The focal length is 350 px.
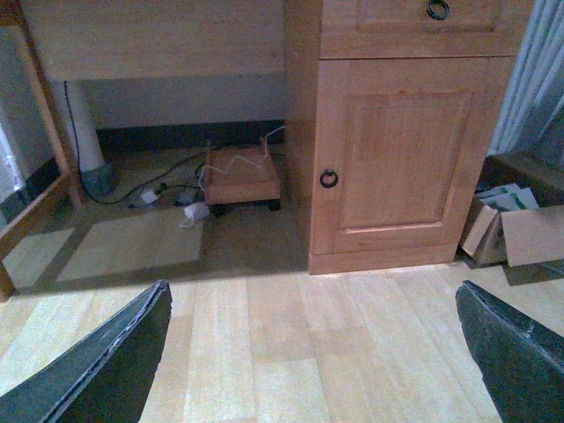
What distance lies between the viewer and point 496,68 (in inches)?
28.21

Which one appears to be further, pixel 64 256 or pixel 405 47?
pixel 64 256

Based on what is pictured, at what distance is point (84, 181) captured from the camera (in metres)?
1.268

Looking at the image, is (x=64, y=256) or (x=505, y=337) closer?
(x=505, y=337)

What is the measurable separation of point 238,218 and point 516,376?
1.109 meters

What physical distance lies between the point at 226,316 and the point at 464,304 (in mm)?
769

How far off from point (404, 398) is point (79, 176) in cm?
121.6

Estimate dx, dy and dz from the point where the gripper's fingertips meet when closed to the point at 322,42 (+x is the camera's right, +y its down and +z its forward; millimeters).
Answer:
(67, -351, 563)

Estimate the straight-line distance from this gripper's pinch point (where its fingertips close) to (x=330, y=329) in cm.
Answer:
72.6

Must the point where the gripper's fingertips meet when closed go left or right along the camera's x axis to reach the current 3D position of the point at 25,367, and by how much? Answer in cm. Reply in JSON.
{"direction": "left", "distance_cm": 52.3}

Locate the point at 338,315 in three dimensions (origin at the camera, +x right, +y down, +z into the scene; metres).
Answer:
(0.132, 0.232, 0.819)

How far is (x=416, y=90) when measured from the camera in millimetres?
722

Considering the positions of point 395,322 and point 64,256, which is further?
point 64,256

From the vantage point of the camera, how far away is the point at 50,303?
0.857 m

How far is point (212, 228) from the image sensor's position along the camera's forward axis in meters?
1.126

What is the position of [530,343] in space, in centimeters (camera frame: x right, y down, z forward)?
(5.3, 2.7, 7.4)

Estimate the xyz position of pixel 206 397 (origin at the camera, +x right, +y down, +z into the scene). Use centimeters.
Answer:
(-14.0, 33.5, 64.4)

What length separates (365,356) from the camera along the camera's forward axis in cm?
71.5

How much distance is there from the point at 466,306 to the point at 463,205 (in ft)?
2.855

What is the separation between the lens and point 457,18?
0.662 metres

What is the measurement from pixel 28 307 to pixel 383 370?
2.744 feet

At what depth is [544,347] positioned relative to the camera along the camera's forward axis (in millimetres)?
72

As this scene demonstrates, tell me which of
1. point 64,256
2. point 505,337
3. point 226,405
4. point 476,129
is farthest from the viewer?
point 64,256

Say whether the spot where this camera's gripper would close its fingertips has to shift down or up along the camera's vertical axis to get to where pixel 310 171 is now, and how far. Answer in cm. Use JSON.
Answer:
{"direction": "up", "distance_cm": 12.6}

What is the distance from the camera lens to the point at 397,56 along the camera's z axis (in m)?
0.684

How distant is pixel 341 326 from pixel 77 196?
1006 millimetres

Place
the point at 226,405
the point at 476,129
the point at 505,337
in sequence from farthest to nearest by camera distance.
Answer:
1. the point at 476,129
2. the point at 226,405
3. the point at 505,337
